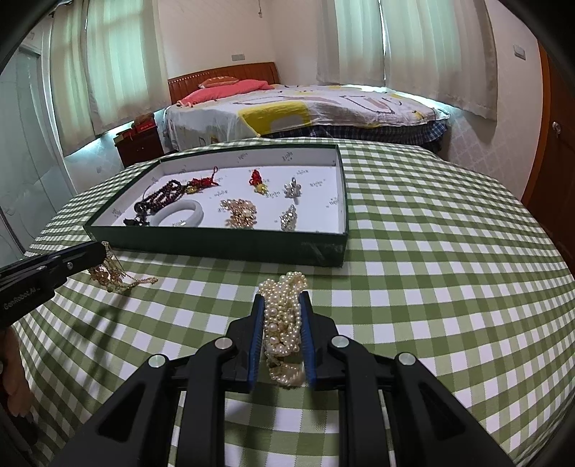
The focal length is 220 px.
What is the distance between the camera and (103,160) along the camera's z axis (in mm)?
1723

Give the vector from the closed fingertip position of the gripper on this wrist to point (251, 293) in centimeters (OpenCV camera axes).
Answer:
(-2.3, -0.2, 3.3)

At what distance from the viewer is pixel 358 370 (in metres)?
0.061

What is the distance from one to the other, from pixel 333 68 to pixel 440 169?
1.904 m

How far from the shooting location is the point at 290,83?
2161 mm

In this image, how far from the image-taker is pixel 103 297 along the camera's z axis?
16.6cm

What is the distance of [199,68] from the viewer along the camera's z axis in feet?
5.816

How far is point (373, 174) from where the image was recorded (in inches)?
11.50

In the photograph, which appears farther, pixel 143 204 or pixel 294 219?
pixel 143 204

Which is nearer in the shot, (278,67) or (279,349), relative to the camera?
(279,349)

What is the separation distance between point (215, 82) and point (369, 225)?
2333 mm

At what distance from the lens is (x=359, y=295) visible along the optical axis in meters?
0.151

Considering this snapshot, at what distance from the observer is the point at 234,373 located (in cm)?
6.6

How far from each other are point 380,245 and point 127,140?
228.1 cm

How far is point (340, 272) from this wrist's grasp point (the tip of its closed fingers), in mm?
63

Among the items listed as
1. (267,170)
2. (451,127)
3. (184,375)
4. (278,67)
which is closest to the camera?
(184,375)

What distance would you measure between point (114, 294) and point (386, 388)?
0.753 feet

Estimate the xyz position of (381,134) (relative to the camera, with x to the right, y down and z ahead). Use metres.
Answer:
(0.432, -0.476, 0.775)

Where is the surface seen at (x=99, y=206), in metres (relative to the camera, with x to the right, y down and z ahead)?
(-0.377, -0.085, 0.339)

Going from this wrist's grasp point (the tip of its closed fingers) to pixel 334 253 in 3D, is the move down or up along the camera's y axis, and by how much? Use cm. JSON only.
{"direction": "up", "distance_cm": 3.2}

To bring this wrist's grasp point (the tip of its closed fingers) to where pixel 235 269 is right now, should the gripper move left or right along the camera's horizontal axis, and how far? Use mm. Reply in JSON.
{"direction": "left", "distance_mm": 38}

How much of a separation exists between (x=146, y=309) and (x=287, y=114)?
599 millimetres

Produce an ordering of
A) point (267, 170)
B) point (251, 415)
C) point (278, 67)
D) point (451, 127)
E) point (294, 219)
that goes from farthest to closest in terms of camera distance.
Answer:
point (278, 67), point (451, 127), point (267, 170), point (294, 219), point (251, 415)

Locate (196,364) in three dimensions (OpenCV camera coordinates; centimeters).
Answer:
(-2.9, 4.0, 6.4)

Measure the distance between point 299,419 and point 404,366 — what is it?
0.070m

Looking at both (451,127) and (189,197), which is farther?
(451,127)

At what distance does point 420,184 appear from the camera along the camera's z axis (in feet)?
0.882
